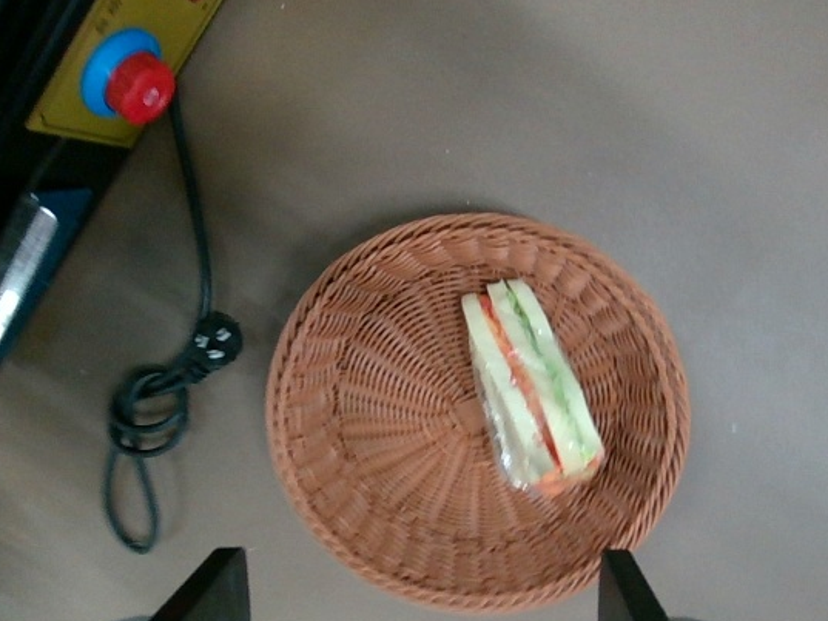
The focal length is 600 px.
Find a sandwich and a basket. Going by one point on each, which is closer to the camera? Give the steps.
Sandwich: at (531, 393), depth ≈ 36.1 cm
Basket: at (363, 435), depth ≈ 46.5 cm
Compare the depths: 36.1 < 46.5
Closer to the camera: sandwich
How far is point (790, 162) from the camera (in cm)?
41.4
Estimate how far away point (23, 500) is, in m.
0.506
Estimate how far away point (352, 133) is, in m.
0.422
